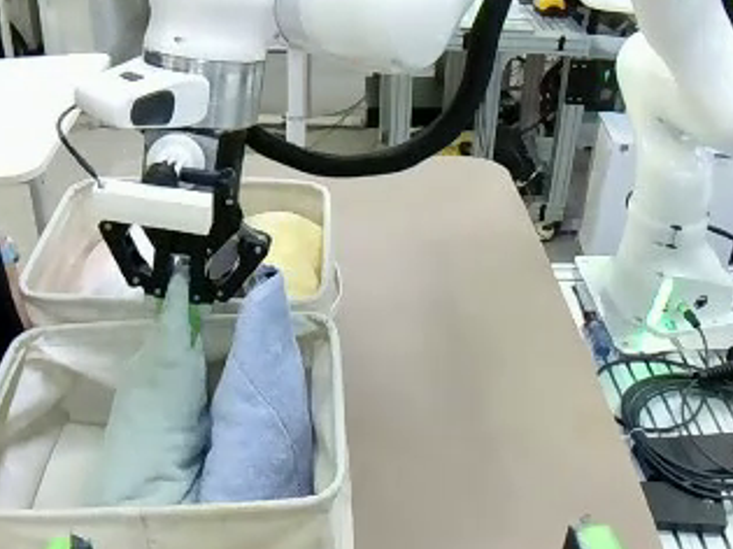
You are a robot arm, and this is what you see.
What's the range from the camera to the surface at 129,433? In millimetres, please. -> I'd say 642 millimetres.
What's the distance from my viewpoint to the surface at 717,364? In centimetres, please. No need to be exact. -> 109 centimetres from the camera.
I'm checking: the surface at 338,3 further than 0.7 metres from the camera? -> No
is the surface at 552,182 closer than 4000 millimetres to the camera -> Yes
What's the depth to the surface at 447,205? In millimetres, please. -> I'd say 1144 millimetres.
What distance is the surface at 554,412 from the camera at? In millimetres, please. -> 807 millimetres, roughly.
